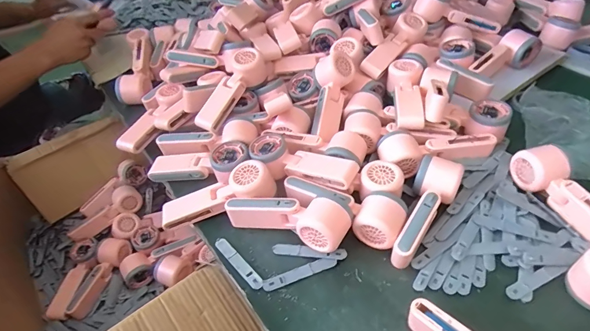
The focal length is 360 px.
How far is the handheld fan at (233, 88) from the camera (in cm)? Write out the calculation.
Edges: (260, 53), (195, 124)
Physical size ~ 17.2 cm
Apparent size = sqrt((260 - 195)**2 + (124 - 53)**2) = 96 px
Depth = focal length * physical size / apparent size = 360 * 17.2 / 96 = 64.5 cm
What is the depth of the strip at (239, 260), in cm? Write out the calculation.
Edges: (216, 239), (261, 288)
Physical size ~ 8.6 cm
Apparent size = sqrt((261 - 216)**2 + (288 - 239)**2) = 67 px
Depth = focal length * physical size / apparent size = 360 * 8.6 / 67 = 46.2 cm
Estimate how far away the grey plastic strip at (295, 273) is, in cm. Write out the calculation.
Edges: (262, 287), (335, 259)
Physical size ~ 10.0 cm
Apparent size = sqrt((335 - 262)**2 + (287 - 259)**2) = 78 px
Depth = focal length * physical size / apparent size = 360 * 10.0 / 78 = 46.2 cm
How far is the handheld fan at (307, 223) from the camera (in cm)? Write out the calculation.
Edges: (226, 201), (345, 236)
Physical size ~ 16.6 cm
Apparent size = sqrt((345 - 226)**2 + (236 - 201)**2) = 124 px
Depth = focal length * physical size / apparent size = 360 * 16.6 / 124 = 48.2 cm
